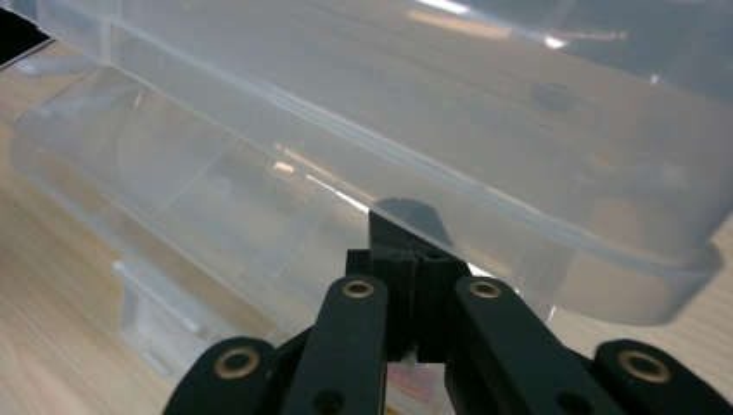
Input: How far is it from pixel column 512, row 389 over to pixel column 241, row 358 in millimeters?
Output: 42
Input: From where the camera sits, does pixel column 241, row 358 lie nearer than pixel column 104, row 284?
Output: Yep.
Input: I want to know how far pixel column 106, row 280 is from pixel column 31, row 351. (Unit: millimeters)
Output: 61
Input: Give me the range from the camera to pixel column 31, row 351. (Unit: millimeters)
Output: 260
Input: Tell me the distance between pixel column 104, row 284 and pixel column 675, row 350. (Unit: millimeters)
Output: 415
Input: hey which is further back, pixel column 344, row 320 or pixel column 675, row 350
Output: pixel column 675, row 350
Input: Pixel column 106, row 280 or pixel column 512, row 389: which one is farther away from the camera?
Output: pixel column 106, row 280
